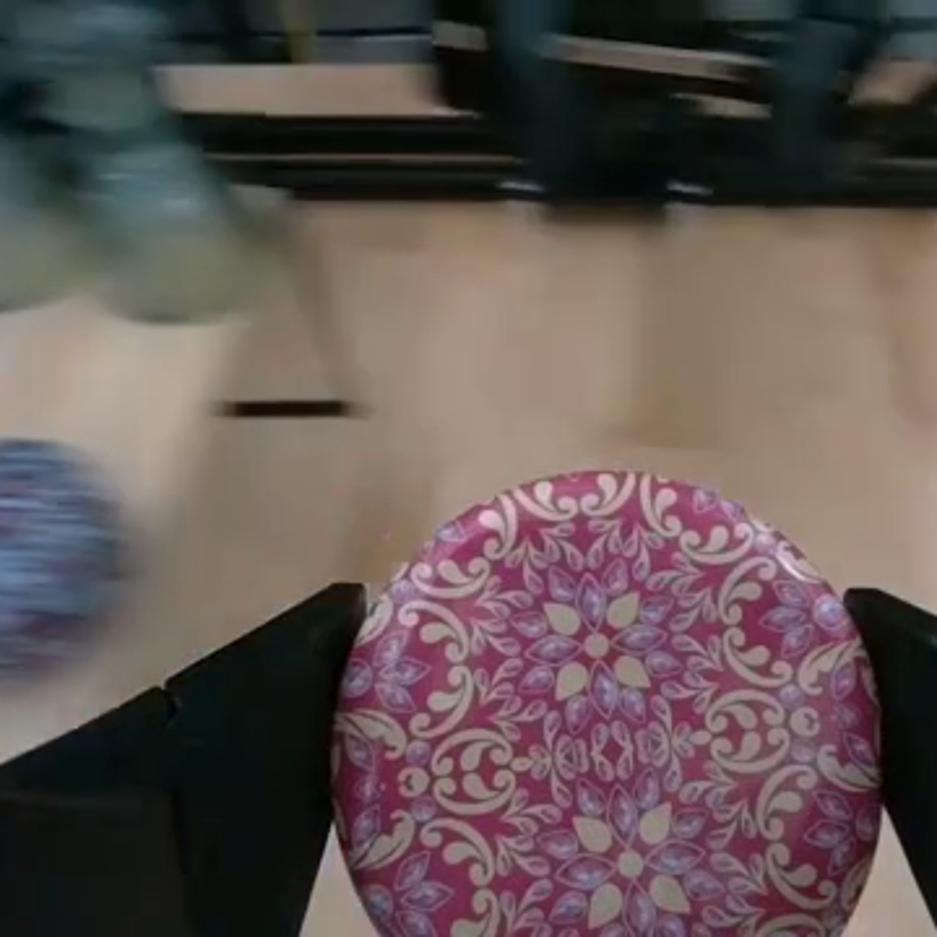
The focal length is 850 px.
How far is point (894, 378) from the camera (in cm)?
47.7
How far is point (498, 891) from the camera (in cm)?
9.2
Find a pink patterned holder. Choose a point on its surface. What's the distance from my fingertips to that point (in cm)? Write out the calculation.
Where the fingertips would meet: at (601, 625), depth ≈ 11.0 cm
Pink patterned holder: at (605, 756), depth ≈ 9.3 cm
Ahead = object depth − fingertip depth = 9.3 − 11.0 = -1.7 cm
Right of the fingertips ≈ -0.1 cm
Down from the fingertips ≈ 1.2 cm
Straight-line distance = √(ahead² + right² + down²) = √((-1.7)² + (-0.1)² + 1.2²) = 2.1 cm
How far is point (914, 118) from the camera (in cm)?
56.5
